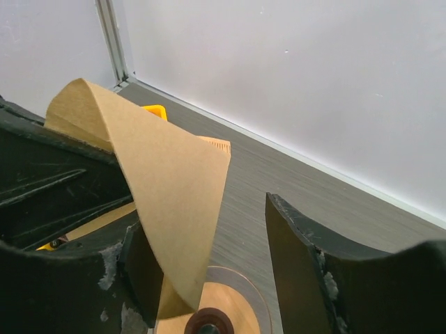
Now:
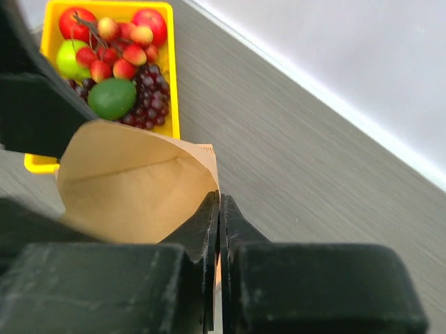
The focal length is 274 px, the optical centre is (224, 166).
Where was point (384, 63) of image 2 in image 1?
[358, 126]
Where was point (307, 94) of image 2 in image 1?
[297, 162]
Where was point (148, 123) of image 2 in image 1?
hidden
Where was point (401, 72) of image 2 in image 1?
[374, 130]
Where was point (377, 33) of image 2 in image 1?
[345, 103]
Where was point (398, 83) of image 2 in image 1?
[375, 140]
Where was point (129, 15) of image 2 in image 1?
hidden
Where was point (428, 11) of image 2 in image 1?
[381, 82]
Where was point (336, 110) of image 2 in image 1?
[327, 173]
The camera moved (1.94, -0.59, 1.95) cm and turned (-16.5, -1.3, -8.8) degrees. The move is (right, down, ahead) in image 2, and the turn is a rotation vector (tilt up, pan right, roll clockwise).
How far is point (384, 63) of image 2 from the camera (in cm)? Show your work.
Same point in image 1: (358, 126)
Lens distortion: small
Corrected for the turn = (358, 126) rotated by (16.5, 1.3, 8.8) degrees = (388, 63)
Parallax in x = 388 - 384 = 4 px, too small to triangulate
Estimated depth ≈ 50.5 cm
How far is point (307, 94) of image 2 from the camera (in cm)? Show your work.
Same point in image 1: (297, 162)
Lens distortion: small
Corrected for the turn = (297, 162) rotated by (16.5, 1.3, 8.8) degrees = (313, 93)
Parallax in x = 313 - 307 = 6 px, too small to triangulate
Estimated depth ≈ 62.6 cm
